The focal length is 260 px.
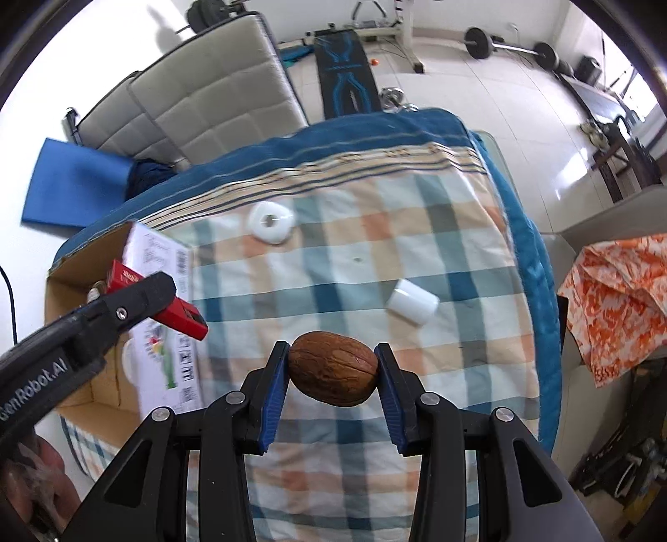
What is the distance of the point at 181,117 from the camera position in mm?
501

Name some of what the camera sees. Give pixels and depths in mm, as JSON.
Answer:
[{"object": "brown walnut", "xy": [332, 367], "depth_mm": 94}]

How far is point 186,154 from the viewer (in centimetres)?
62.5

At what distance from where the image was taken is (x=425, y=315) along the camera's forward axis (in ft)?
0.729

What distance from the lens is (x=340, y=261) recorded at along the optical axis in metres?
0.261

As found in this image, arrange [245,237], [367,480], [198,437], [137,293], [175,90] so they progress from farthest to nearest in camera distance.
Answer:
[175,90]
[245,237]
[367,480]
[137,293]
[198,437]

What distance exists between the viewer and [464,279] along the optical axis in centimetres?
22.8

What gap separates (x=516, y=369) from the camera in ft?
0.661

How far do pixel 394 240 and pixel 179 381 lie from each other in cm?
27.9

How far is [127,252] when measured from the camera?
0.189 metres

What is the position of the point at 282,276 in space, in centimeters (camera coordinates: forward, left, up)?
(27.2, 5.2, 0.7)

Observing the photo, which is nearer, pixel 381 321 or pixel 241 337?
pixel 381 321

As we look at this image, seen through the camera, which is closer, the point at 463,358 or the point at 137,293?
the point at 137,293

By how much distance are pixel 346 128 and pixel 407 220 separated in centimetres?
14.0

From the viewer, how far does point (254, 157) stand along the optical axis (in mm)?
295

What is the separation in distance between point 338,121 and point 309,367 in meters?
0.303

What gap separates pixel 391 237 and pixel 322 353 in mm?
182

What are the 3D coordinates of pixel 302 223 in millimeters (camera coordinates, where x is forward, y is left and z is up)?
(275, 30, 66)
